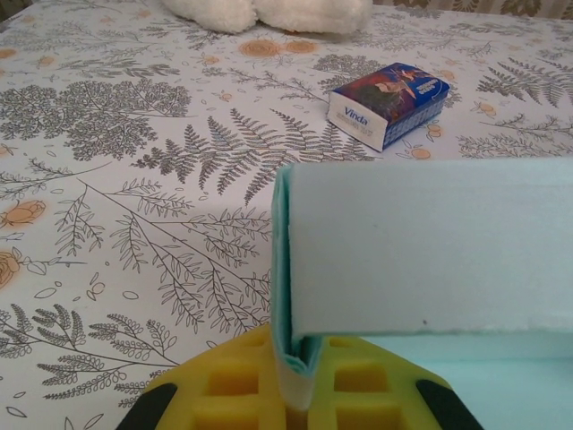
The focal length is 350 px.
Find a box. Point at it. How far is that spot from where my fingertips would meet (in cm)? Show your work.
Where the fingertips would meet: at (296, 343), depth ≈ 9.4 cm
Box: at (382, 105), depth ≈ 22.8 cm
Ahead = object depth - fingertip depth = 22.8 - 9.4 = 13.4 cm
Right of the fingertips ≈ 5.9 cm
Down from the fingertips ≈ -10.6 cm
Total distance = √(ahead² + right² + down²) = √(13.4² + 5.9² + (-10.6)²) = 18.1 cm
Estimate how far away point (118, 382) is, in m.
0.139
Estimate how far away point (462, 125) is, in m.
0.267
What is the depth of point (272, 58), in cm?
32.9
